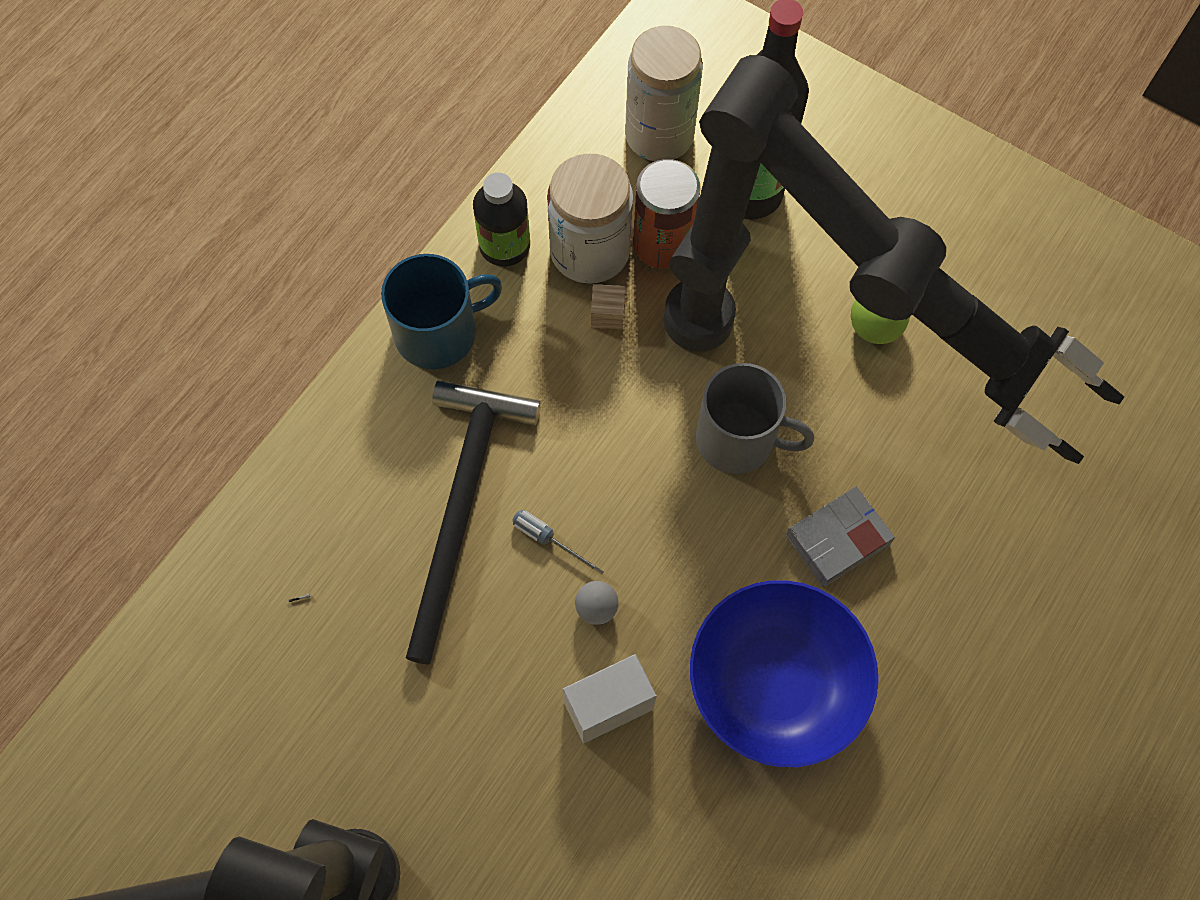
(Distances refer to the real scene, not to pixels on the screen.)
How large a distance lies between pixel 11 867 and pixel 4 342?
1.148 m

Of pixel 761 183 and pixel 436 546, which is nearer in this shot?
pixel 436 546

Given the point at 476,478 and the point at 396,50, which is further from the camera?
the point at 396,50

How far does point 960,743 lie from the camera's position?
4.202ft

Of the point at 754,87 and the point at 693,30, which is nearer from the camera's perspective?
the point at 754,87

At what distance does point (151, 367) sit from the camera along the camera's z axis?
2131 mm

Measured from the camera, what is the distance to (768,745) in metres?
1.260

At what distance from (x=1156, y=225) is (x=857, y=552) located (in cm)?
53.8

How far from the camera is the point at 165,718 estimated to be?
4.212 feet

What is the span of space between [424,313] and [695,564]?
40.1 cm

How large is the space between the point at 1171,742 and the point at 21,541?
1.617 m

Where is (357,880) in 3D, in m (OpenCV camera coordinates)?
(-0.198, 0.351, 1.087)

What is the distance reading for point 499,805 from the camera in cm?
125.7

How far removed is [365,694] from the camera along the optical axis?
1.294 meters

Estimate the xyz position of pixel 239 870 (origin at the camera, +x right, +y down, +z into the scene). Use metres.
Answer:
(-0.243, 0.284, 0.898)

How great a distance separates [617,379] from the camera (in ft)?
4.654

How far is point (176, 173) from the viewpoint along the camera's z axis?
7.428ft
